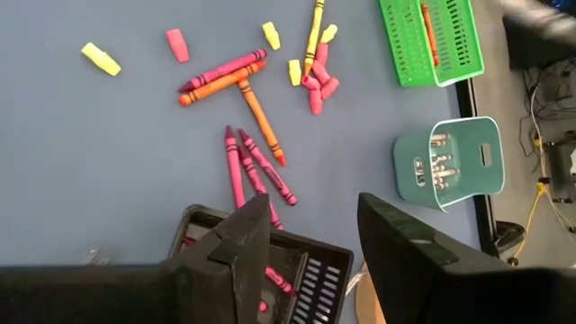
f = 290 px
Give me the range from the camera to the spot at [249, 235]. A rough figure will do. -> 73 mm
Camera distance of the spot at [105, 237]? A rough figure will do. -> 214 mm
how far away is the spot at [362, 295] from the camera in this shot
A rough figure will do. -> 320 mm
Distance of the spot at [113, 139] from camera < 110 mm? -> no
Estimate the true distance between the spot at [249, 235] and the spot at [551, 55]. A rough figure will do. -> 2973 mm
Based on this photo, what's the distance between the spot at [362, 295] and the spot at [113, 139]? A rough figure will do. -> 287 mm
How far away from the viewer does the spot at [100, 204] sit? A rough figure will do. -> 214 mm
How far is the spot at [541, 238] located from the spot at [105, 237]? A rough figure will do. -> 3095 mm
